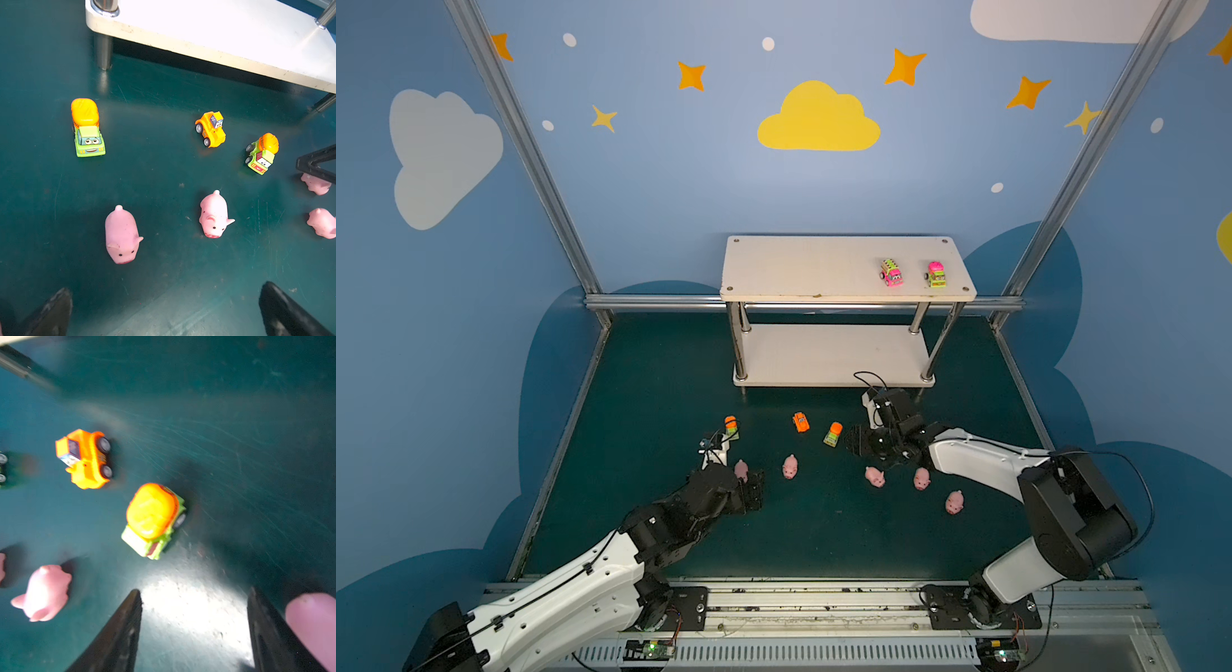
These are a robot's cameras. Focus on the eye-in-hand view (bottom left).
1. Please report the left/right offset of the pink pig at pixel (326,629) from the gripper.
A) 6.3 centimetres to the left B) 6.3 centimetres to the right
B
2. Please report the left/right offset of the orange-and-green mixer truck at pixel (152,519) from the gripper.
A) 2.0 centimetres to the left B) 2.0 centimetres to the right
A
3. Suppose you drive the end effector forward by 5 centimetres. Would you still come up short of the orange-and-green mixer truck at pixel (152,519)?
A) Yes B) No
B
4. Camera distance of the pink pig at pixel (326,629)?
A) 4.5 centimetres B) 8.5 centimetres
B
